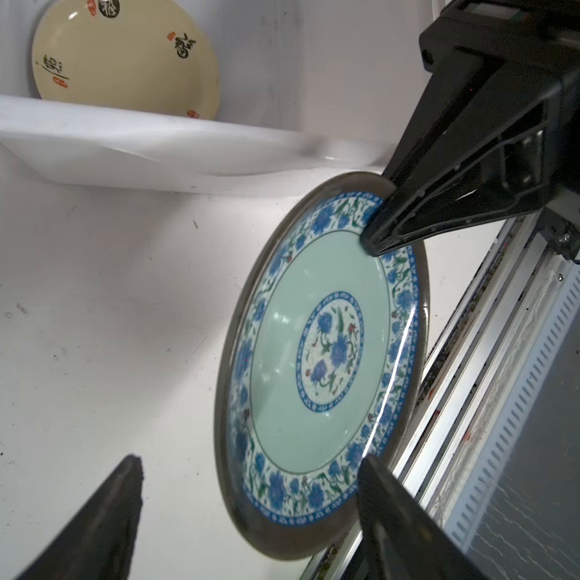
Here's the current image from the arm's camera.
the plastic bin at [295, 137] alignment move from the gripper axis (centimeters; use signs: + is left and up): [-2.9, 7.3]
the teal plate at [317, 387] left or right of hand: right
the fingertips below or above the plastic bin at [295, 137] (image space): below
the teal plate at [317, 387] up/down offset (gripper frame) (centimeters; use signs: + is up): -2.2
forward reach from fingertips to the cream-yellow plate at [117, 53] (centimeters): 28.7
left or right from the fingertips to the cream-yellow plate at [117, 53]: left
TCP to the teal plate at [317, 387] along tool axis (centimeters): 5.5
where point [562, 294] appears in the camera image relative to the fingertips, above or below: above
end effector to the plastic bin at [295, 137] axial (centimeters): 13.8
